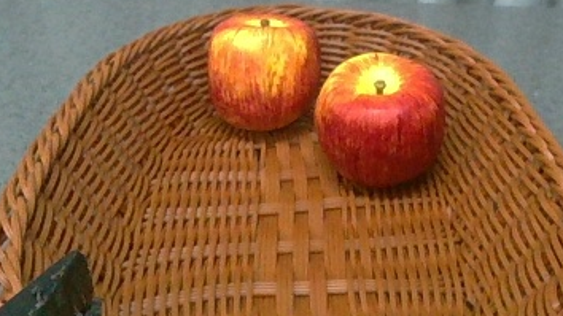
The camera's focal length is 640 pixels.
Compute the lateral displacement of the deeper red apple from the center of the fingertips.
right 0.037 m
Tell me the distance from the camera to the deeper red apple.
0.314 m
